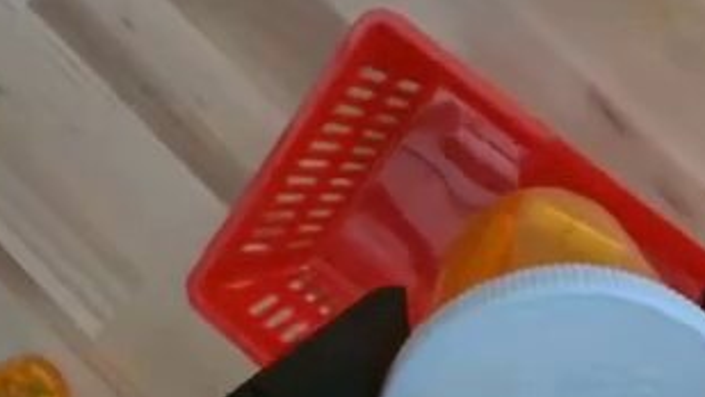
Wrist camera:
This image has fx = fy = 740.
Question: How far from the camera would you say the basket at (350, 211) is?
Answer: Approximately 0.285 m.

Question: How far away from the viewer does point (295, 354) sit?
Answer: Approximately 0.085 m.

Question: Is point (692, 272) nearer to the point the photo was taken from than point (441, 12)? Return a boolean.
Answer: True

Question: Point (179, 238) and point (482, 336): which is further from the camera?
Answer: Point (179, 238).

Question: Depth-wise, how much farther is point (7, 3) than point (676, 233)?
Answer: Approximately 0.122 m.

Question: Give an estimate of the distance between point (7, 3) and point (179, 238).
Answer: Approximately 0.123 m.

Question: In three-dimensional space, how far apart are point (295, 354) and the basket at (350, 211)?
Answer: Approximately 0.201 m.

